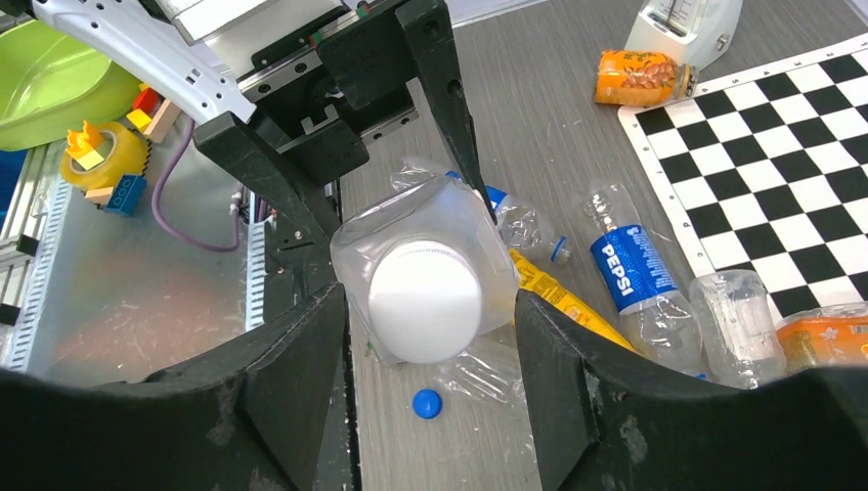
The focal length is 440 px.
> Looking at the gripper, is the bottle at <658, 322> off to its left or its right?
It's right for the bottle at <658, 322>.
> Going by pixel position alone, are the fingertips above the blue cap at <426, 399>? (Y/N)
Y.
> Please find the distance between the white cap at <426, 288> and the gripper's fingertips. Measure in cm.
My estimate: 0.4 centimetres.
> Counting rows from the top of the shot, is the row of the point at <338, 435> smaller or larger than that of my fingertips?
The row number is larger for the point at <338, 435>.
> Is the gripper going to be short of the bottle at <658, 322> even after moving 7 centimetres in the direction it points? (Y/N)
Y
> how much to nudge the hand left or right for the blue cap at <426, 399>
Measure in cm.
Roughly 0.8 centimetres to the left.
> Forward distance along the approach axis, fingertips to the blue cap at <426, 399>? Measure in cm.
I'd say 9.0 centimetres.
